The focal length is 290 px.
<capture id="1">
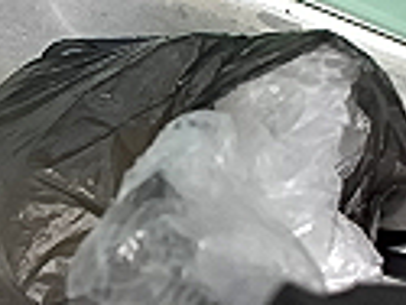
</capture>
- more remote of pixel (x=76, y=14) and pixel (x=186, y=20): Pixel (x=186, y=20).
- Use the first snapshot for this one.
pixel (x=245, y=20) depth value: 927 millimeters.
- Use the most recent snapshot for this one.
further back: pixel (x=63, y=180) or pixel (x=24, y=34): Pixel (x=24, y=34).
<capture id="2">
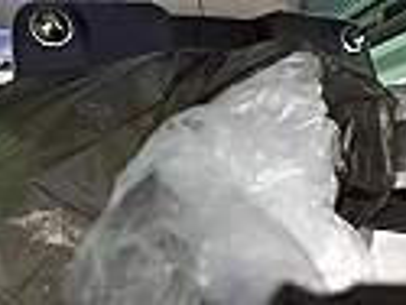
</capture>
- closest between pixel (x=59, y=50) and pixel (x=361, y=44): Pixel (x=59, y=50).
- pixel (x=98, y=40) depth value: 450 millimeters.
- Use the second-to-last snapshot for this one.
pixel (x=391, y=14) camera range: 903 millimeters.
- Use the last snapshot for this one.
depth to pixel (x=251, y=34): 590 millimeters.
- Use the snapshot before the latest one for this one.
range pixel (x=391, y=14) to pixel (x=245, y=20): 432 millimeters.
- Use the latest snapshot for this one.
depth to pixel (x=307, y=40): 580 millimeters.
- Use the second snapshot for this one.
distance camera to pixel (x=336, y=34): 619 millimeters.
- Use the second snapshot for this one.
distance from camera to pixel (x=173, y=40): 500 millimeters.
